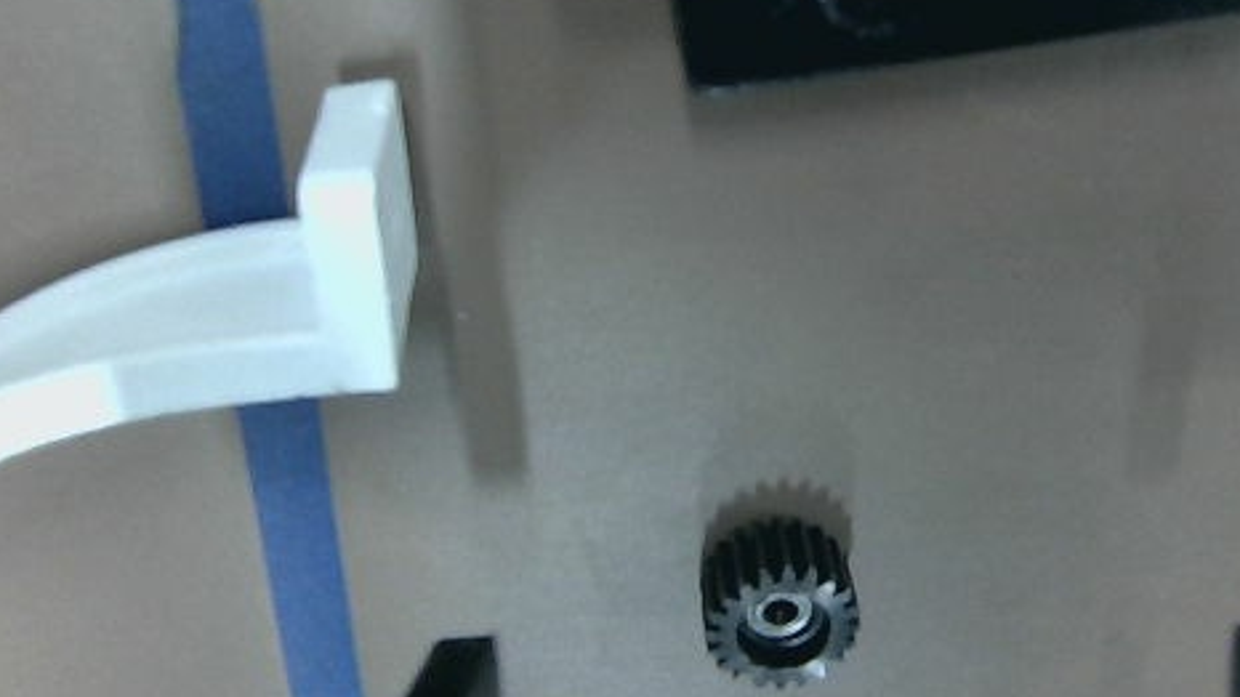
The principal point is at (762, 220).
1. Estimate where the white curved strip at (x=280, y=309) is relative to the camera in 3D, returning x, y, z in cm with axes x forward, y right, z down.
(13.1, -5.1, 0.9)
2. Where would the small dark bearing gear be in the camera's coordinate system (x forward, y right, z down)? Give x, y, z in cm.
(17.0, 0.3, 5.5)
